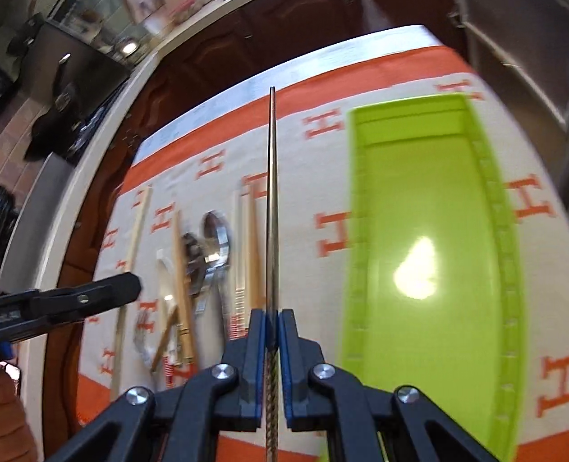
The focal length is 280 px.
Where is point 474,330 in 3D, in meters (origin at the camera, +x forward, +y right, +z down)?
(0.148, 0.134, 0.066)

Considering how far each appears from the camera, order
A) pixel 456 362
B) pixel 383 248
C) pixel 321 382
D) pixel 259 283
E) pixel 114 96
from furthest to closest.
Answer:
pixel 114 96 → pixel 259 283 → pixel 383 248 → pixel 456 362 → pixel 321 382

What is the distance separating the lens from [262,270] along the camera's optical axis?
25.8cm

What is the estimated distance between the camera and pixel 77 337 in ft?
1.409

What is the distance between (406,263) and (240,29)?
0.933m

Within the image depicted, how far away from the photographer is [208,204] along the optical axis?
1.126 feet

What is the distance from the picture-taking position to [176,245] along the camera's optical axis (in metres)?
0.300

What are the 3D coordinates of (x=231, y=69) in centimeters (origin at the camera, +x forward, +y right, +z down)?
(88.7, -18.7, -60.7)

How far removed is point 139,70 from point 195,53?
0.694 ft

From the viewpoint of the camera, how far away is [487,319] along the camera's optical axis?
0.146m

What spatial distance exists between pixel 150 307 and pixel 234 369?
0.291 meters

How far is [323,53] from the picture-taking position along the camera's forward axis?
1.314 feet

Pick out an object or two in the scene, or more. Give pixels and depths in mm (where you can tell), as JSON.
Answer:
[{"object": "twisted grip", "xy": [272, 396]}, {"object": "long bright green plastic tray", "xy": [422, 272], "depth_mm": 187}]

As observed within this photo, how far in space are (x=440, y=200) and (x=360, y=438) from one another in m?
0.205

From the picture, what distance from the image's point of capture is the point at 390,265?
20.1 cm

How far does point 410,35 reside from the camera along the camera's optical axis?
0.328 meters

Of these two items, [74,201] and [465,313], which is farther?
[74,201]

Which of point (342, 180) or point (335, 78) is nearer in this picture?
point (342, 180)
